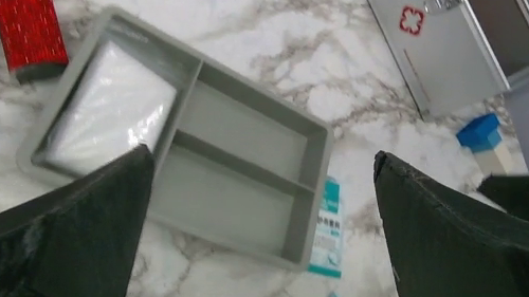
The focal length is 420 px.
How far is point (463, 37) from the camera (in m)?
0.474
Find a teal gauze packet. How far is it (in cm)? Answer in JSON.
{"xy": [327, 252], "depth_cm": 40.3}
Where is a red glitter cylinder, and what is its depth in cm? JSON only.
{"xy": [25, 16], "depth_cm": 29.0}
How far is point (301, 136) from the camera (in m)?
0.429
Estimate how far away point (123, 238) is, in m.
0.124
